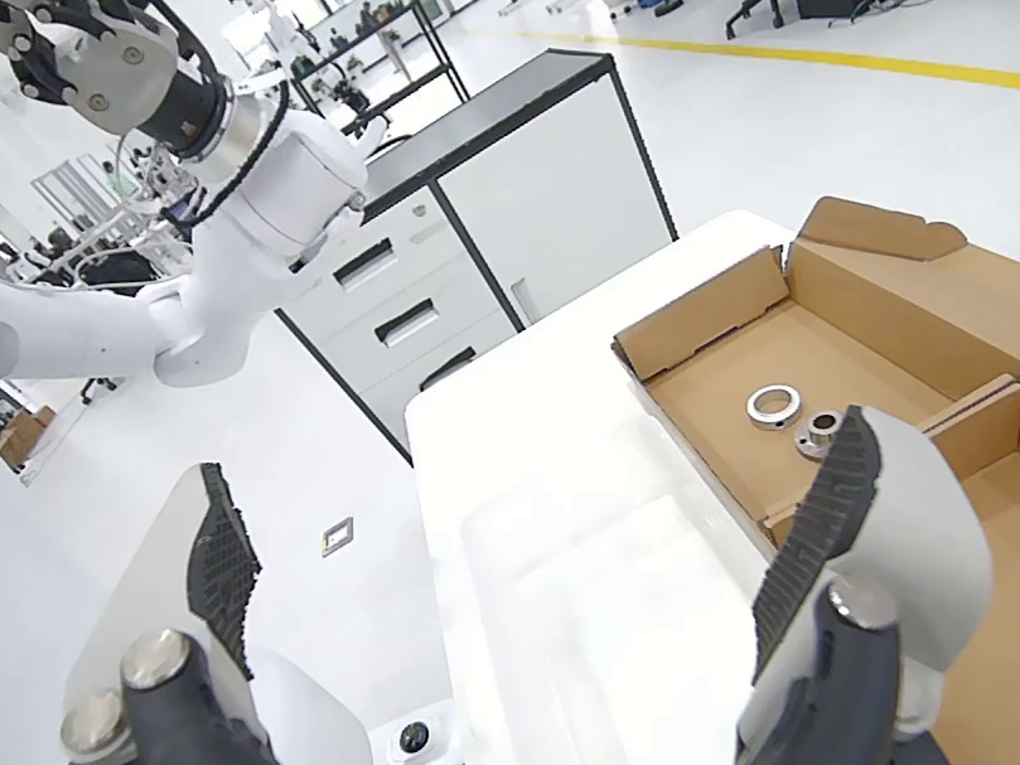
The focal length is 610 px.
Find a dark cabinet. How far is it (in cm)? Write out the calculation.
Pixel: (522, 163)
Opposite edges: (322, 362), (633, 113)
Span in the image = sqrt((633 - 322)^2 + (362 - 113)^2) = 398 px
True span: about 71.4 cm
Distance = focal length * true span / span in the image = 610 * 71.4 / 398 = 109.4 cm
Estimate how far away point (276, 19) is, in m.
4.848
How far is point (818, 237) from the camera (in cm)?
66.5
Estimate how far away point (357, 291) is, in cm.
107.5
